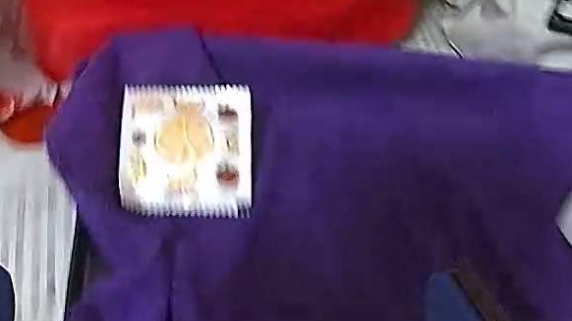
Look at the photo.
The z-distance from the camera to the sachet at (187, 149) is 12 in.
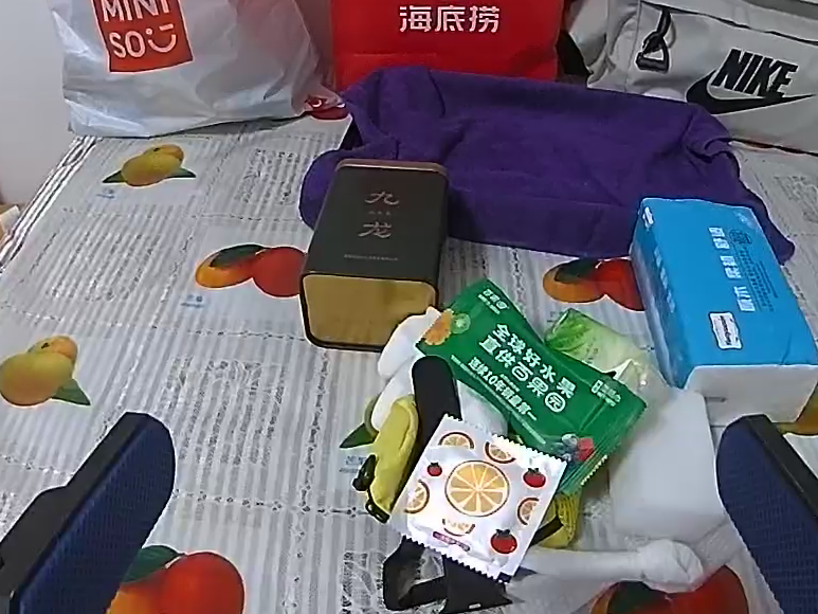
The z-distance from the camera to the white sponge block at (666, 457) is 12 in.
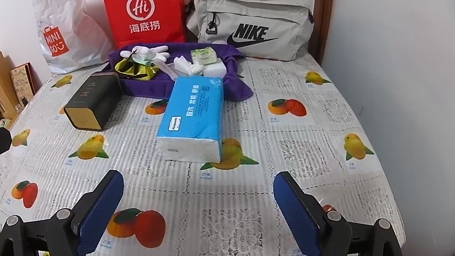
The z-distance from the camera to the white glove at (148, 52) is 20 in.
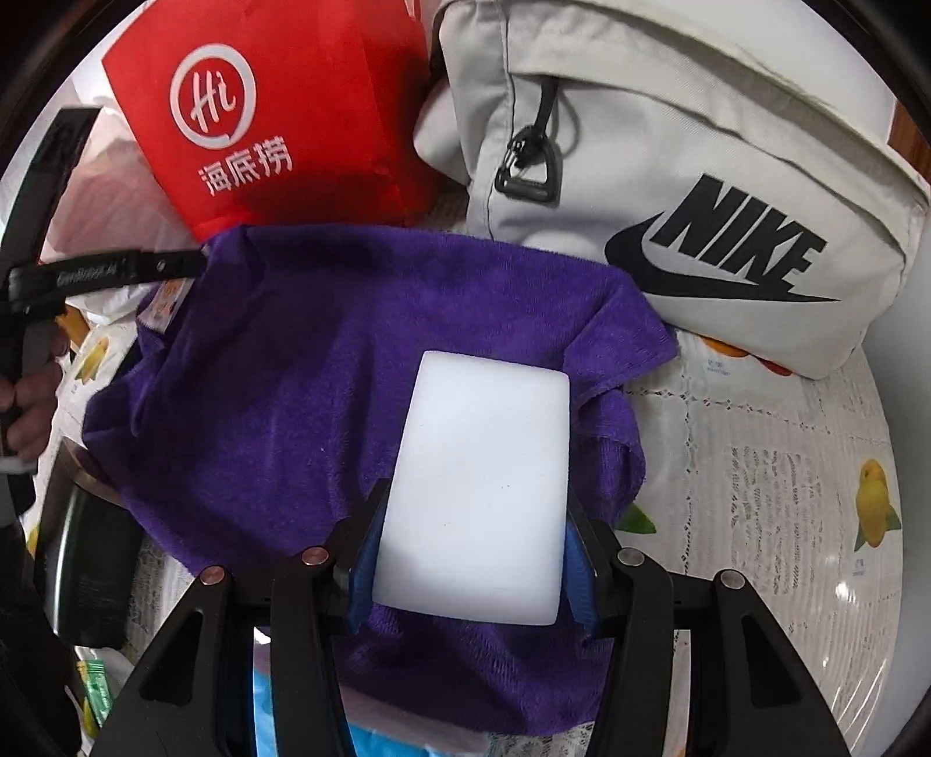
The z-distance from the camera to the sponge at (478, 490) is 4 in.
